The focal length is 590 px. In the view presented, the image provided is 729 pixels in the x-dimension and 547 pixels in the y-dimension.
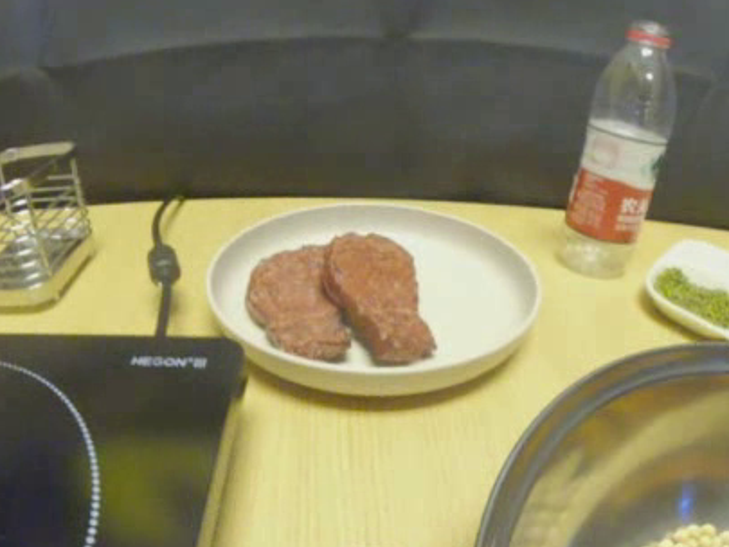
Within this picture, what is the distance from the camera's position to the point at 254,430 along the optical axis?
271mm

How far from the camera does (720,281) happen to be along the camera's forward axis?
0.394 m

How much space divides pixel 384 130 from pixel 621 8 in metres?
0.255

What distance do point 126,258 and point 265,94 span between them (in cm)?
20.0

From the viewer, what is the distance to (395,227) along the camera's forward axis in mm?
439

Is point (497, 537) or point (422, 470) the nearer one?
point (497, 537)

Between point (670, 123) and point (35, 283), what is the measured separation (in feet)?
1.522

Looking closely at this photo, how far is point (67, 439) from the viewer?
0.626 feet

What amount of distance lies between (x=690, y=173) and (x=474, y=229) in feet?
0.895

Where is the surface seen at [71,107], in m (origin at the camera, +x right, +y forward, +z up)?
(-0.275, 0.478, 0.192)

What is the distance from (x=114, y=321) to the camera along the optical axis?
35.8 centimetres

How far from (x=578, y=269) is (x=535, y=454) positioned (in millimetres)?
307

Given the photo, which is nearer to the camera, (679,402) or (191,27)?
(679,402)

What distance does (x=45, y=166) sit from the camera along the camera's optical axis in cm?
35.4

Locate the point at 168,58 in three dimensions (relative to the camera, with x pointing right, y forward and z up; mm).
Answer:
(-173, 462, 225)

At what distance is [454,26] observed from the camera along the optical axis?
45.3 centimetres

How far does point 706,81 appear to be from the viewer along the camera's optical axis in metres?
0.452

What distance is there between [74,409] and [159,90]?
377 mm

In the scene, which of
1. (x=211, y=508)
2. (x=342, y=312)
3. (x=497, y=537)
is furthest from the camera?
(x=342, y=312)

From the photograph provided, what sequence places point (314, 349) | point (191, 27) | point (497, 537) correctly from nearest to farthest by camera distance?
point (497, 537)
point (314, 349)
point (191, 27)

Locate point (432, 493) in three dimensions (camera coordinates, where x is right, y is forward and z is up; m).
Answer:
(0.031, 0.238, -0.111)

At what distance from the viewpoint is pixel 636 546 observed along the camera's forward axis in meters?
0.181

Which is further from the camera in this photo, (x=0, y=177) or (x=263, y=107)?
(x=263, y=107)
